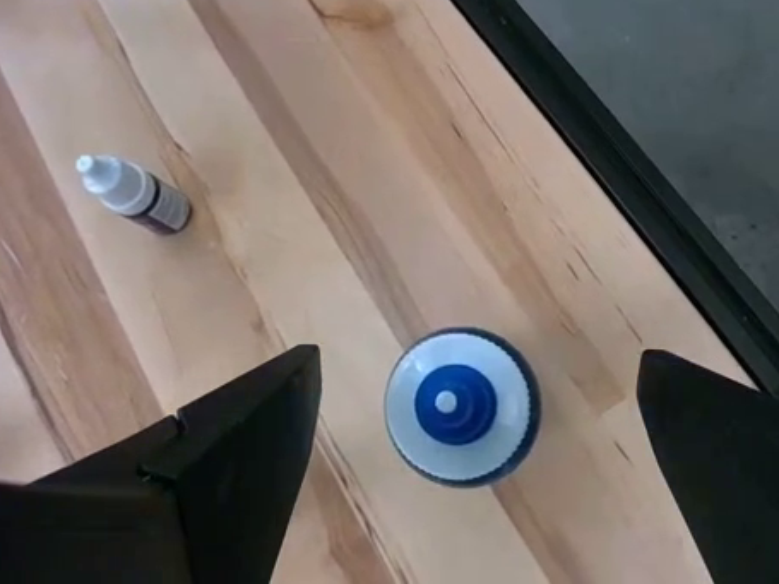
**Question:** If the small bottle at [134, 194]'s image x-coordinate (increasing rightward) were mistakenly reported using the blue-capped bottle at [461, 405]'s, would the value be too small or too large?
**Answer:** too large

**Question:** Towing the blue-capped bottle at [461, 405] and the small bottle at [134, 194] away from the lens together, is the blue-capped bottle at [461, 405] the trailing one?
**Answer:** yes

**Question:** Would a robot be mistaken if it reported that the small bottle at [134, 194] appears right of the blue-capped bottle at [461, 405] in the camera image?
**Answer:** yes

